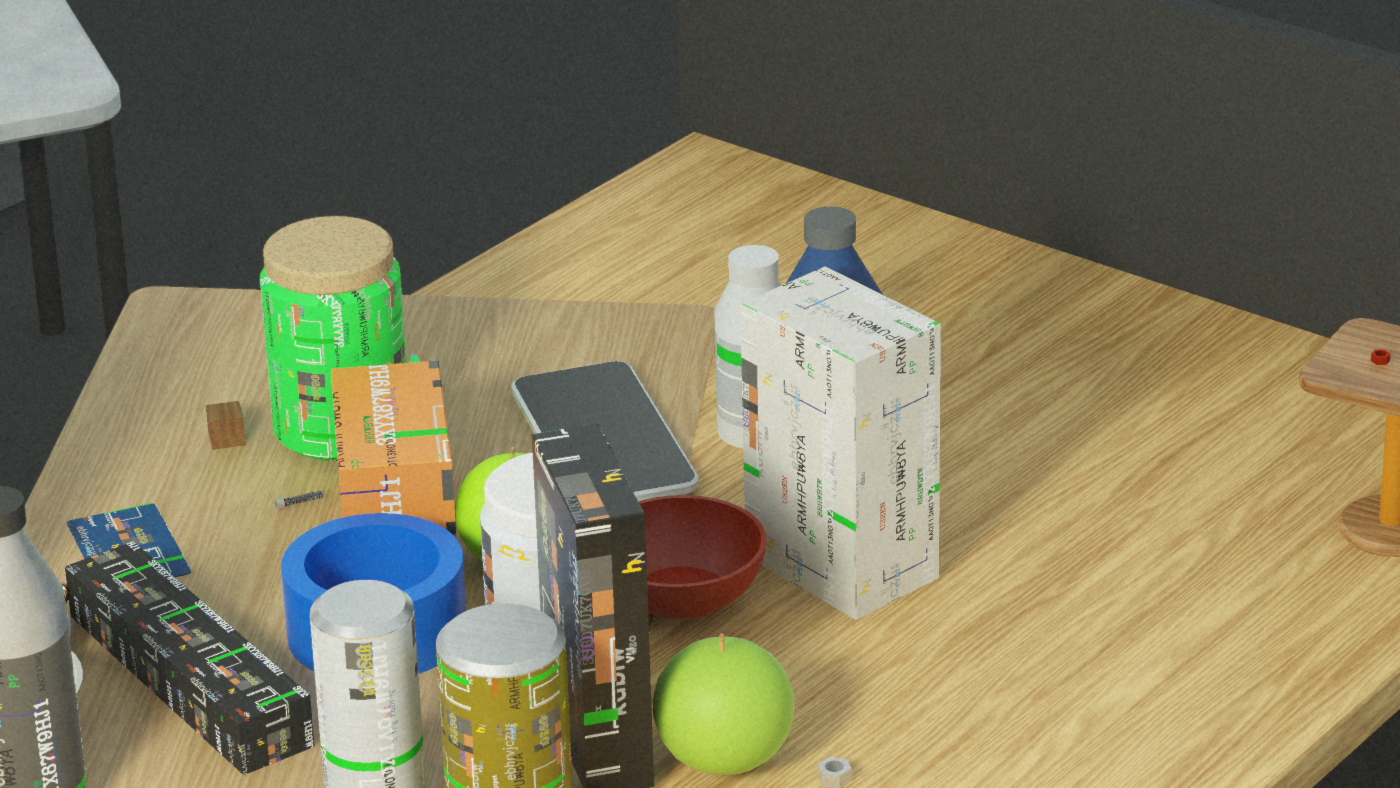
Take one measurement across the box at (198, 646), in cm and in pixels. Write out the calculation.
True size ≈ 5.5 cm
Edge pixels: (155, 694), (222, 620)
Size in pixels = √((222 − 155)² + (694 − 620)²) = 100 px
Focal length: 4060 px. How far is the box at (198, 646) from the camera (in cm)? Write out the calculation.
Depth = focal length × true size ÷ size in pixels = 4060 × 5.5 ÷ 100 = 223.3 cm
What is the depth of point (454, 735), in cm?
206.8
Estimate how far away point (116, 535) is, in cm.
238.9
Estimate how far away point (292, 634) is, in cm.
226.5
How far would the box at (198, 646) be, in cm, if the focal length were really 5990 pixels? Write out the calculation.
Depth = focal length × true size ÷ size in pixels = 5990 × 5.5 ÷ 100 = 329.4 cm
